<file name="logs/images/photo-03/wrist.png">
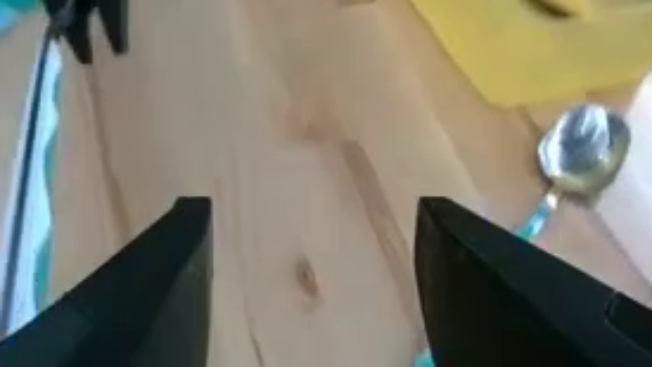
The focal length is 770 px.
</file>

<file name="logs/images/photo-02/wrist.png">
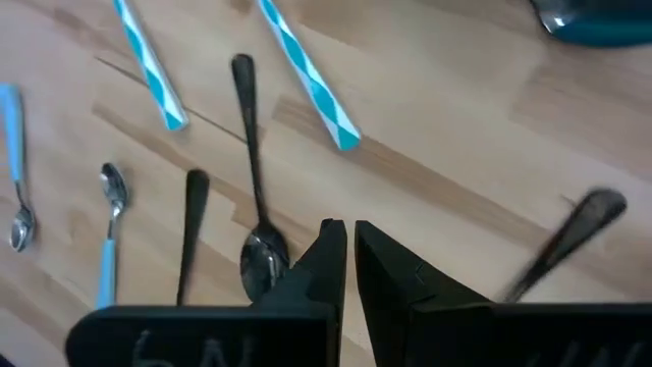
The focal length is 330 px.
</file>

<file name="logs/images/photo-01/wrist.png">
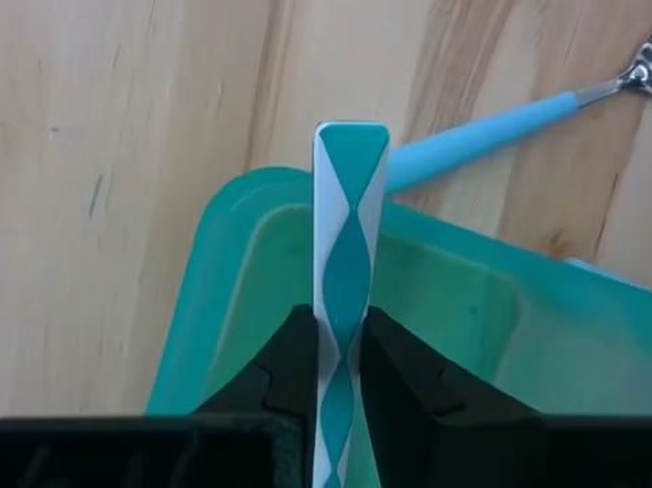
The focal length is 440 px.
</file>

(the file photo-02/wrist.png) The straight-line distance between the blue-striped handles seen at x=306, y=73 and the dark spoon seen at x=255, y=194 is 9 cm.
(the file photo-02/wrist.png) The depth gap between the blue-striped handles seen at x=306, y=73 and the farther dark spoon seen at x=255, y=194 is 4 cm.
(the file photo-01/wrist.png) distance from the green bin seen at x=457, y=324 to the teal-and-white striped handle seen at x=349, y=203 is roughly 10 cm
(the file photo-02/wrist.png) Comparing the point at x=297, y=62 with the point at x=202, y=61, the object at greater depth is the point at x=202, y=61.
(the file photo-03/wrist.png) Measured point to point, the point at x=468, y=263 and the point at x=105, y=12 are 17 cm apart.
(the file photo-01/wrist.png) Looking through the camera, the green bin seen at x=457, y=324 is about 17 cm away.
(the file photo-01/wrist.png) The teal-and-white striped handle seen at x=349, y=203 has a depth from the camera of 9 cm.
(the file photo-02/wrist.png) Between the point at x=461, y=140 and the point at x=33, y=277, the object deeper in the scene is the point at x=33, y=277.
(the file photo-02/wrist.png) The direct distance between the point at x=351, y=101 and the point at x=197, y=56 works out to 12 cm.
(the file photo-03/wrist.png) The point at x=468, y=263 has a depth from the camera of 9 cm.
